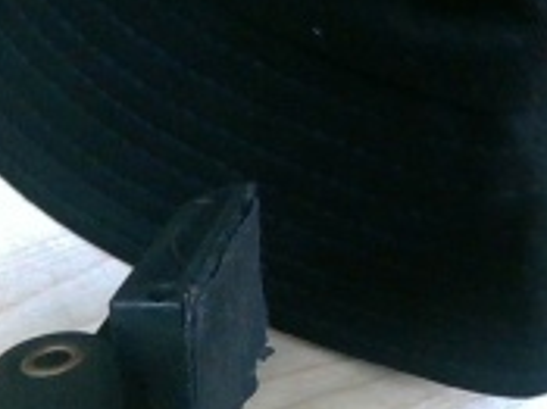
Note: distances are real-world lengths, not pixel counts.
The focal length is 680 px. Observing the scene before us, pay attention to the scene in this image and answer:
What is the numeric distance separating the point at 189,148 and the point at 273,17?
0.126 ft

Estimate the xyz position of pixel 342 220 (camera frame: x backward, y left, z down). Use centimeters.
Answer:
(-15.8, -1.6, 0.4)

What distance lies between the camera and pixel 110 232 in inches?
6.71

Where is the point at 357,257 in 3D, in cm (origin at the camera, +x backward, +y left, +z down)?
(-15.8, -2.0, 1.2)

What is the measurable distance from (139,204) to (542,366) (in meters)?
0.103

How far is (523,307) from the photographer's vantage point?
0.152 m

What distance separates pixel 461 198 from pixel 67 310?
0.323 feet

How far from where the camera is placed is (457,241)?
154 millimetres

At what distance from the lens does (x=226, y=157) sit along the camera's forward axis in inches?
6.45

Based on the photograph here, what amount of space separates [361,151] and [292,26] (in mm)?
35

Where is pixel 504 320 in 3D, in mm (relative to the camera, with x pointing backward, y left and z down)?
(-152, -54, 27)

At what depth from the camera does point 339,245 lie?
15.8cm

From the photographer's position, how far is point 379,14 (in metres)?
0.162

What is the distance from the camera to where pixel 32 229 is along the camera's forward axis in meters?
0.180

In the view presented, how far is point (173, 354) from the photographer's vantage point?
0.075 m

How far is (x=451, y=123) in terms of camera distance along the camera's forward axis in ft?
0.518

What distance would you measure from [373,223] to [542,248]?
4.0 cm
